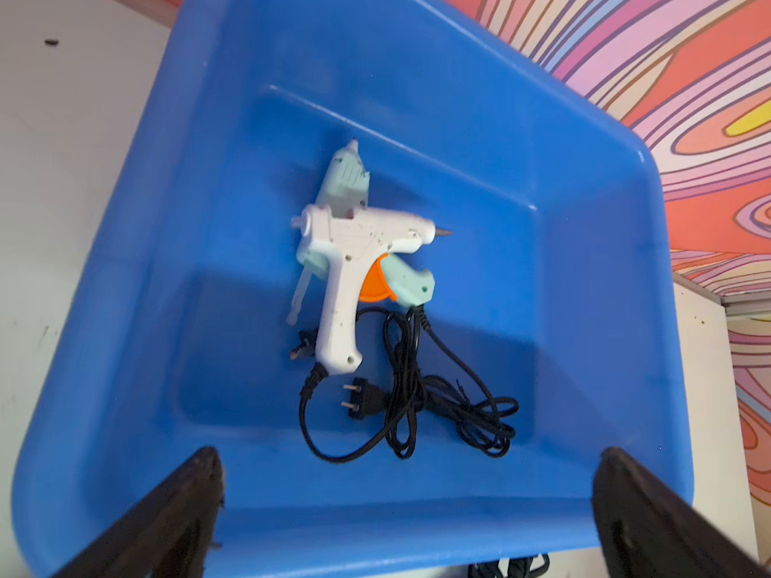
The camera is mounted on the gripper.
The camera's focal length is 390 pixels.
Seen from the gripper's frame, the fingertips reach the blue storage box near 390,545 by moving 7 mm to the left, 96 mm down and 34 mm forward.
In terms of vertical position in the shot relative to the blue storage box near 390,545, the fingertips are further up.
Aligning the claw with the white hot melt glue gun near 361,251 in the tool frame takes 32 mm to the left and 36 mm down.
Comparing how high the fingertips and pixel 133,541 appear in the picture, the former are higher.
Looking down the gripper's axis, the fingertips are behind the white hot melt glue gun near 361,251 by 182 mm.
